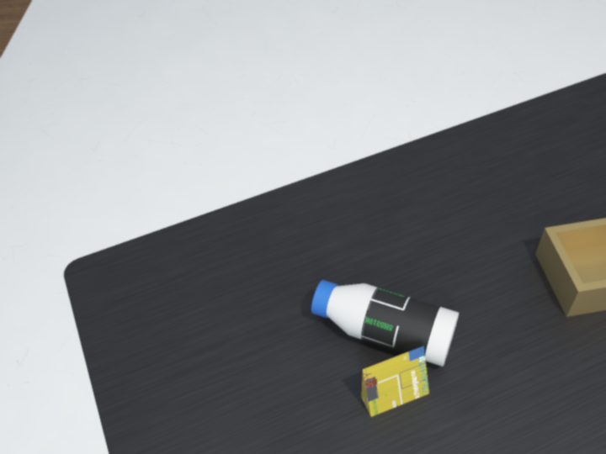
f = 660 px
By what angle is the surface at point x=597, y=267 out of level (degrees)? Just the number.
0
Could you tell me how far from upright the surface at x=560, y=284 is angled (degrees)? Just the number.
0
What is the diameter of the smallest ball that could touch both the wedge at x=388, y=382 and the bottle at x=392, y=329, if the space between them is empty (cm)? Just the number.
0.5
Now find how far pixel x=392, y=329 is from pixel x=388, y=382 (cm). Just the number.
4.3
